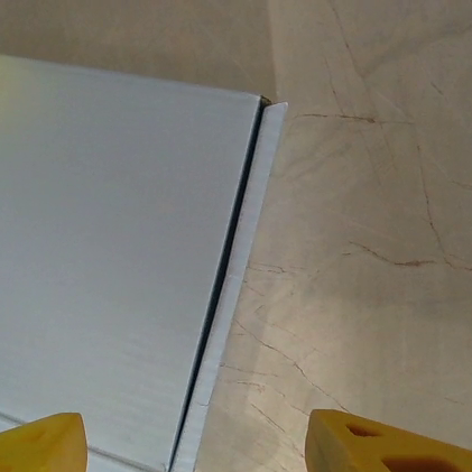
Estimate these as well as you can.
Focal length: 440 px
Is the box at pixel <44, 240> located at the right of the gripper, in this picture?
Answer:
no
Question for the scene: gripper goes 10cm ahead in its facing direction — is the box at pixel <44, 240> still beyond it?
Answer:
no
